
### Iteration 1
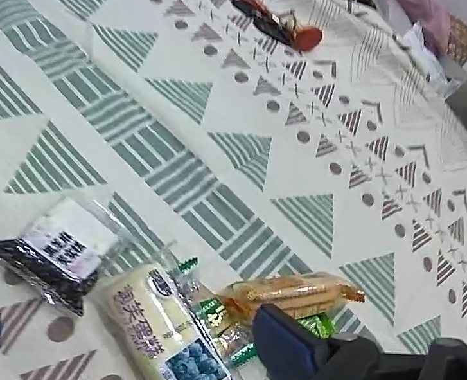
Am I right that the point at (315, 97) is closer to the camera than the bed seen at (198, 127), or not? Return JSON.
{"answer": false}

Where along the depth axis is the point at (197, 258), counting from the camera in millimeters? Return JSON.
{"answer_mm": 326}


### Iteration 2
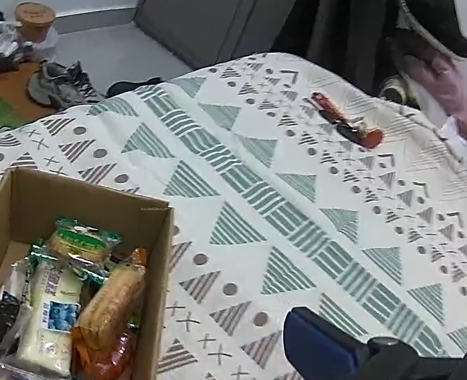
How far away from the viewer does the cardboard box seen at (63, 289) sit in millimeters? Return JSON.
{"answer_mm": 362}

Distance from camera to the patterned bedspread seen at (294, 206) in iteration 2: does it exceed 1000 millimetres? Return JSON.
{"answer": false}

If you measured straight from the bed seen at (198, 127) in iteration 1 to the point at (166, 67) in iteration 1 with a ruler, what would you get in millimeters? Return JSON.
{"answer_mm": 86}

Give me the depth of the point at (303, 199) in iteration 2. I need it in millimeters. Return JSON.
{"answer_mm": 658}

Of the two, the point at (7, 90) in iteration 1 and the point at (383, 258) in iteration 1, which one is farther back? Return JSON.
{"answer": "point at (383, 258) in iteration 1"}

